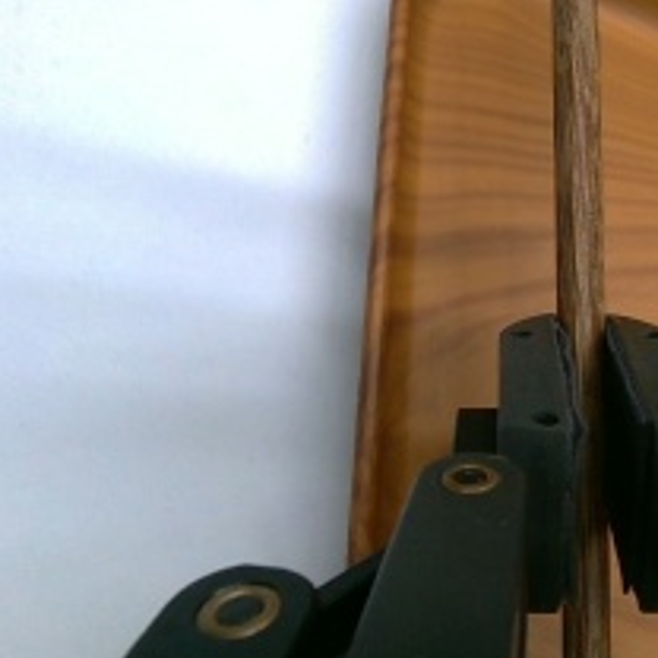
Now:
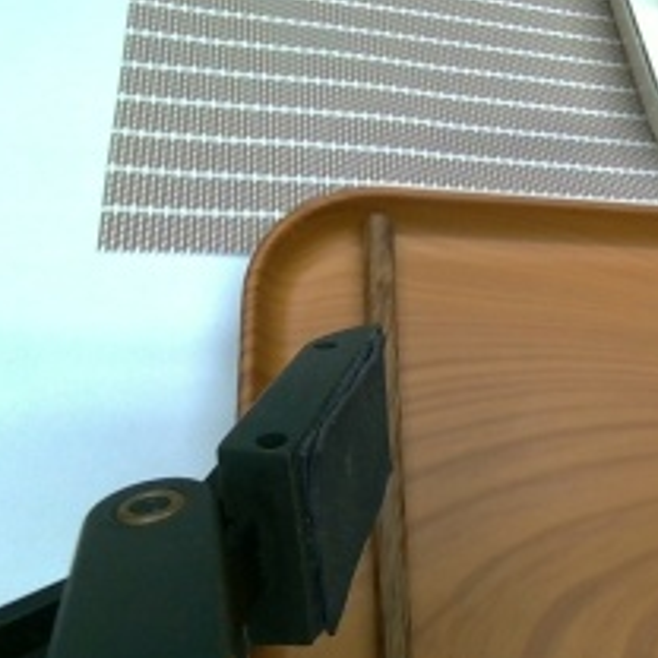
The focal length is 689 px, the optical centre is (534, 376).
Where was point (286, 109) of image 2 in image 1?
out of view
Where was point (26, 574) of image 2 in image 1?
[124, 234]
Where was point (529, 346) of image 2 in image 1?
out of view
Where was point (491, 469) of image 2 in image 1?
[626, 250]
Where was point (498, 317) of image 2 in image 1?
[642, 100]
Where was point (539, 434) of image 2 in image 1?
out of view
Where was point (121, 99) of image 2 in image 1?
out of view
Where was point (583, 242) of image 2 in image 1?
out of view
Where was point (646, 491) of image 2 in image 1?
out of view
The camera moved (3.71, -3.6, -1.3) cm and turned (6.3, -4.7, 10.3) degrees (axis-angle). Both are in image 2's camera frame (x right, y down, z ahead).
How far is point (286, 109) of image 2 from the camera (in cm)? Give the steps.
In image 1: out of view, so can't triangulate
Depth ≈ 19.3 cm
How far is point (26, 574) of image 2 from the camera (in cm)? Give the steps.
In image 1: (124, 234)
Lens distortion: small
With the camera's turn undone = (124, 234) rotated by (-6.3, 4.7, -10.3) degrees = (190, 382)
Disparity in y = 382 - 574 = -192 px
Pixels from centre = 382 - 376 = 6 px
Depth = (focal length * move down - pixels from centre * move ahead) / disparity = (689 * (-3.6) - 6 * (-1.3)) / (-192) = (-2480.4 - (-7.8)) / (-192) = -2472.6 / (-192) = 12.9 cm
